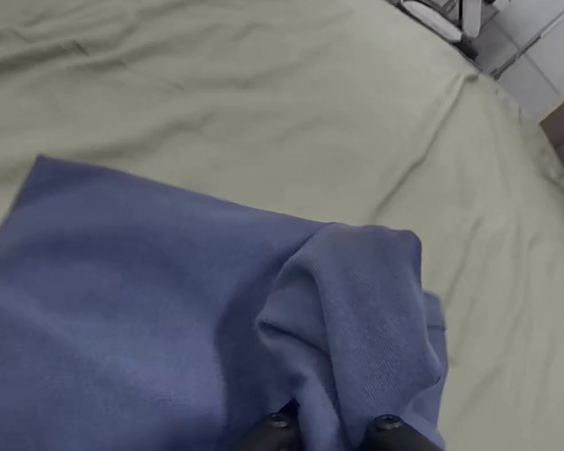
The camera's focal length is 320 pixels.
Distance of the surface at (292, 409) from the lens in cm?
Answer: 9.1
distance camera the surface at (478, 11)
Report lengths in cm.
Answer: 173.3
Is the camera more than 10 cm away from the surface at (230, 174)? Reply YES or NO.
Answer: YES.
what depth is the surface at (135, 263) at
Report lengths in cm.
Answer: 12.0
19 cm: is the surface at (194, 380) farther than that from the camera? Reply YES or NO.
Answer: NO.
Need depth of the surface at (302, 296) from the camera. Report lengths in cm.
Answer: 11.2
